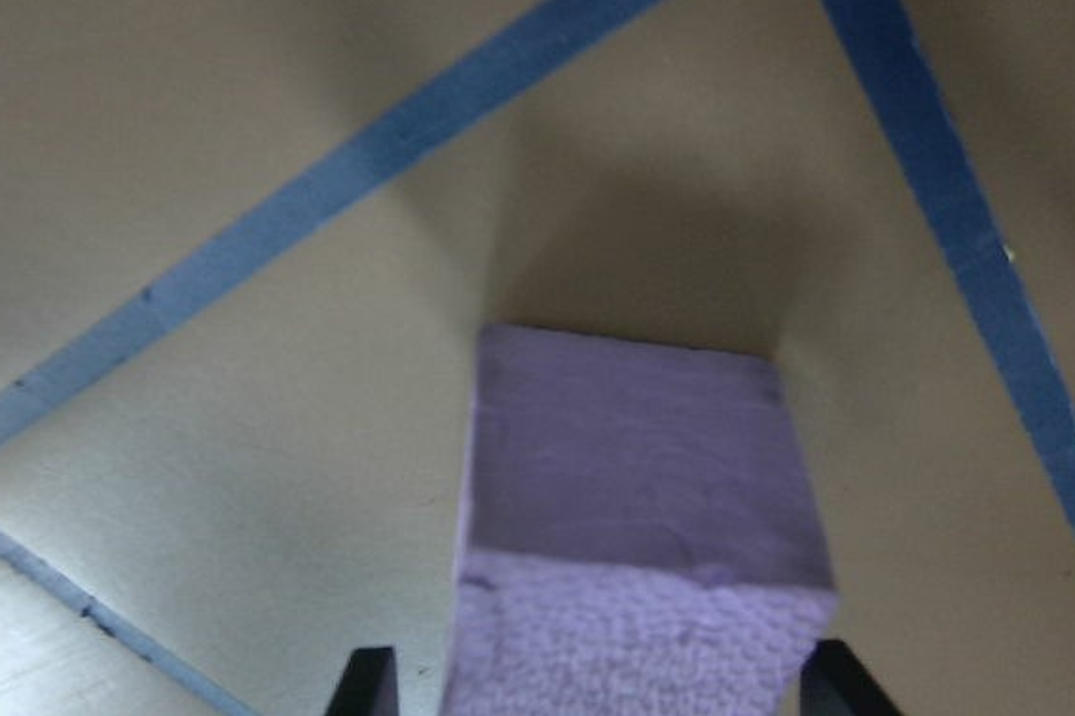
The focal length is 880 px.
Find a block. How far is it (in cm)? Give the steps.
Position in the image: (628, 561)
Opposite edges: (465, 552), (834, 592)
Span in the image = sqrt((834 - 465)^2 + (592 - 552)^2) = 371 px
Real span: about 5.5 cm
Distance = focal length * real span / span in the image = 880 * 5.5 / 371 = 13.0 cm
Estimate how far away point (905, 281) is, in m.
0.16
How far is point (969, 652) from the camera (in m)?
0.22
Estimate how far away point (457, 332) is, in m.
0.18
